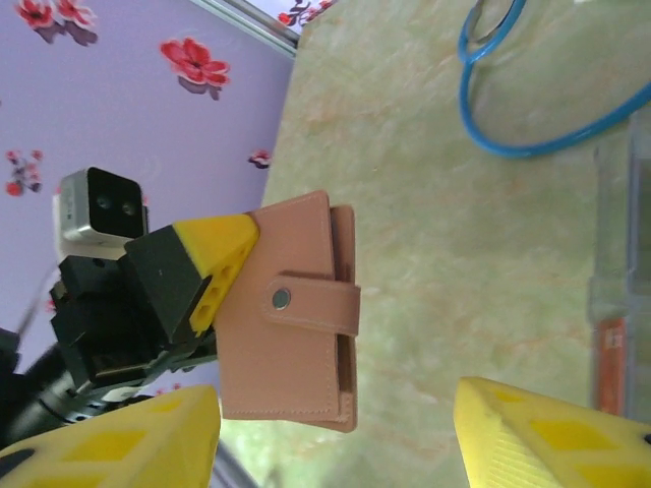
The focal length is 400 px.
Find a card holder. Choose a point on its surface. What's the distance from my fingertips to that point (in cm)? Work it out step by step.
Where the fingertips would meet: pixel (335, 399), depth: about 9.3 cm
Card holder: pixel (295, 336), depth: about 18.1 cm
Forward = object depth - fingertip depth = 18.1 - 9.3 = 8.8 cm
Right of the fingertips: about -1.7 cm
Down from the fingertips: about 0.5 cm
Total distance = sqrt(forward^2 + right^2 + down^2) = sqrt(8.8^2 + (-1.7)^2 + 0.5^2) = 9.0 cm
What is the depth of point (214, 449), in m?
0.091
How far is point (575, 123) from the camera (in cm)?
28.6
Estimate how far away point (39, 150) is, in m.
0.549
